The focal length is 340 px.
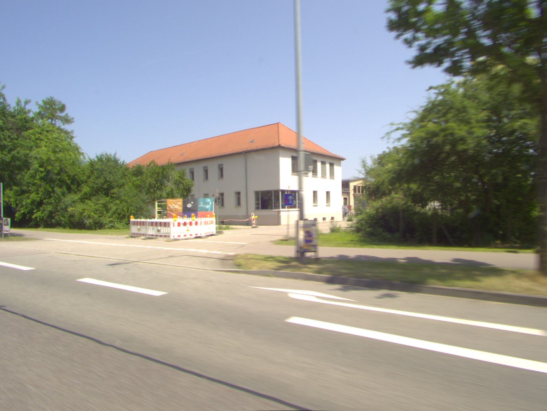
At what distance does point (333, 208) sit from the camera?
4499 centimetres

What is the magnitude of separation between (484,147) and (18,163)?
25.6 metres

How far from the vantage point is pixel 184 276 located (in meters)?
8.46

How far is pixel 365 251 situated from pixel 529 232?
7.48 metres

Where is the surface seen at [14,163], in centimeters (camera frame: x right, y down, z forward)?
(-1598, -251, 2172)

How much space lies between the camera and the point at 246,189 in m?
40.2

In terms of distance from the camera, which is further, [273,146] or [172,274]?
[273,146]

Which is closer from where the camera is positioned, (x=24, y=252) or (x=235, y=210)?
(x=24, y=252)

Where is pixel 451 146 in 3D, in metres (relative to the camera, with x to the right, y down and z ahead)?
(6.76, -2.16, 12.46)

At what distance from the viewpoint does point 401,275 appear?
740 centimetres

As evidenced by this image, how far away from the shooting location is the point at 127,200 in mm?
32479

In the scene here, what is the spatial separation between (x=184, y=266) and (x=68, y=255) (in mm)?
5603

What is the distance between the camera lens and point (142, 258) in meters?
12.0

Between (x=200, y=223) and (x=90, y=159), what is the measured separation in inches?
856

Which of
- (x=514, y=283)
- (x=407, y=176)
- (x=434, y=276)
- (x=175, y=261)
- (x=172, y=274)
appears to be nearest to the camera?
(x=514, y=283)

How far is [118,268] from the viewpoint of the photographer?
32.3 ft

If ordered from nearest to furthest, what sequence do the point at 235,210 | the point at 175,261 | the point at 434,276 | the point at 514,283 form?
the point at 514,283 < the point at 434,276 < the point at 175,261 < the point at 235,210

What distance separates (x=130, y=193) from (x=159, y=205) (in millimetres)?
2769

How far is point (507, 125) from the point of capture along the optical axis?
1253 centimetres

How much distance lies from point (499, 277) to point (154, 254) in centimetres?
1110

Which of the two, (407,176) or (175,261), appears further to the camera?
(407,176)

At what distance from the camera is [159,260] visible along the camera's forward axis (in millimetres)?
11357

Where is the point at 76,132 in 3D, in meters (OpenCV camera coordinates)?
(-29.03, -10.30, 51.29)
